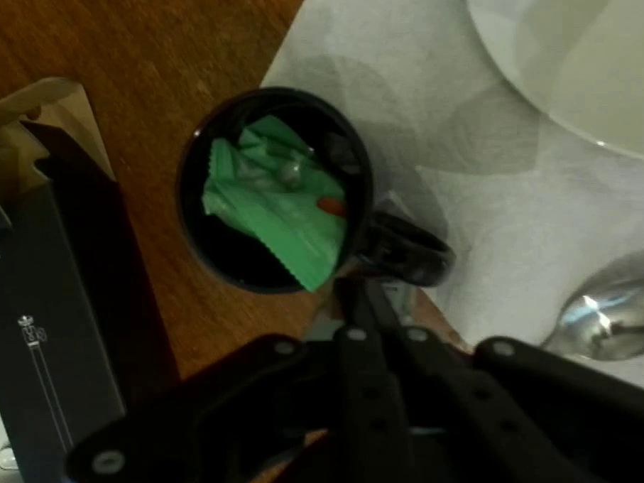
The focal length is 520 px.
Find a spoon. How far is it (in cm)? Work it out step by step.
Pixel: (628, 317)
Opposite edges: (615, 282), (635, 356)
Apparent span = sqrt((635 - 615)**2 + (356 - 282)**2) = 77 px
True span ~ 3.7 cm
Distance = focal length * true span / apparent span = 520 * 3.7 / 77 = 25.0 cm
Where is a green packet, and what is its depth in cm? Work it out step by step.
Pixel: (274, 210)
Opposite edges: (212, 143), (342, 245)
Apparent span = sqrt((342 - 212)**2 + (245 - 143)**2) = 165 px
True span ~ 7.2 cm
Distance = focal length * true span / apparent span = 520 * 7.2 / 165 = 22.7 cm
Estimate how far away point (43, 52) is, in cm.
33.9
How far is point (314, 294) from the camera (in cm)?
30.5
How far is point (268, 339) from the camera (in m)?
0.12
